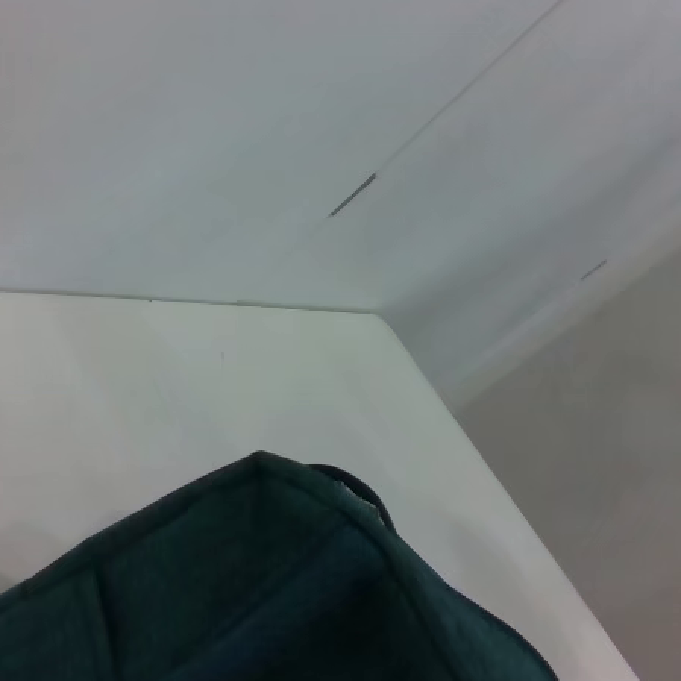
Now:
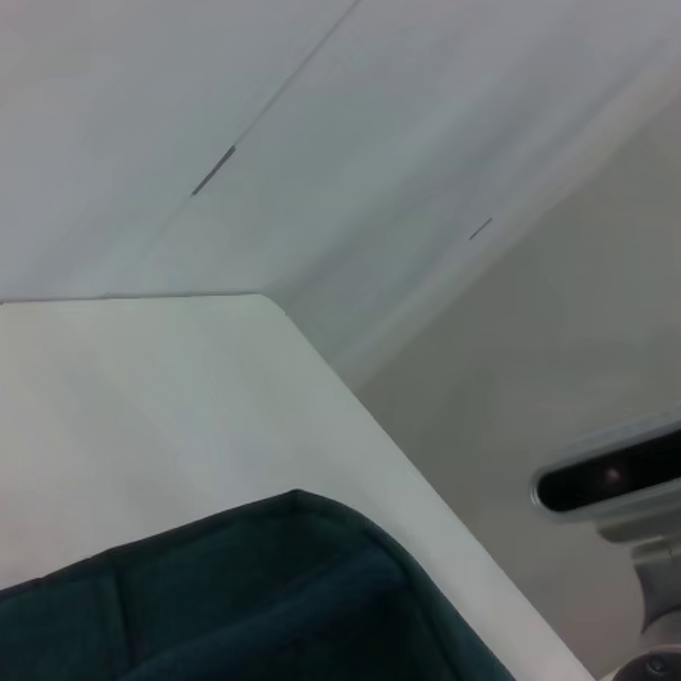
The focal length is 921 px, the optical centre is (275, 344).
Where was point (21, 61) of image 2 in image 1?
[207, 89]
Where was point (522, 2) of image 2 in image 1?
[667, 54]
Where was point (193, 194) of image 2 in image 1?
[331, 215]
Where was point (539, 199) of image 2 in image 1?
[658, 243]
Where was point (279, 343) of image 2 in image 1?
[390, 362]
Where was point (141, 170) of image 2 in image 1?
[290, 190]
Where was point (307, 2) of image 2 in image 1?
[463, 47]
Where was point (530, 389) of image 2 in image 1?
[629, 433]
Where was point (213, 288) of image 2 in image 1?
[333, 304]
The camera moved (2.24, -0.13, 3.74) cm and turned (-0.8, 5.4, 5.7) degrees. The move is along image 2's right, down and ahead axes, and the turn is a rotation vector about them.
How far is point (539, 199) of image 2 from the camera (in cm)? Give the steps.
Same point in image 1: (658, 243)
Lens distortion: small
Without the rotation = (658, 243) rotated by (0.8, -5.4, -5.7) degrees = (548, 201)
Disparity in x = 548 - 539 = 9 px, too small to triangulate
Depth ≈ 136.3 cm
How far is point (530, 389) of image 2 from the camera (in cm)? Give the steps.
Same point in image 1: (629, 433)
Lens distortion: small
Without the rotation = (629, 433) rotated by (0.8, -5.4, -5.7) degrees = (539, 387)
Disparity in x = 539 - 530 = 9 px, too small to triangulate
Depth ≈ 156.0 cm
